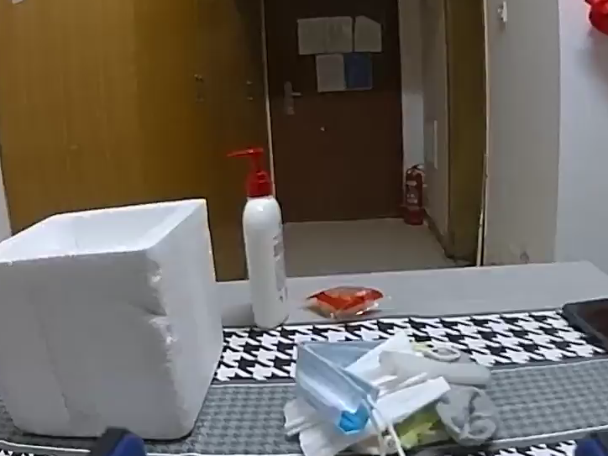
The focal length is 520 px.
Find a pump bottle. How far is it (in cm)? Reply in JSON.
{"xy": [265, 252], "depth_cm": 54.7}
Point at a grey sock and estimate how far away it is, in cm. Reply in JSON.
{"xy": [467, 416], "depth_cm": 36.7}
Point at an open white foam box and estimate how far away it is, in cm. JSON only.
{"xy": [97, 319], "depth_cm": 34.0}
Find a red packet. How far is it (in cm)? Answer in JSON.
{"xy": [347, 300], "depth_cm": 58.7}
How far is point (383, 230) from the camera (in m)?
3.846
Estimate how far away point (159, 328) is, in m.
0.348
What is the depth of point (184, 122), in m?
1.883
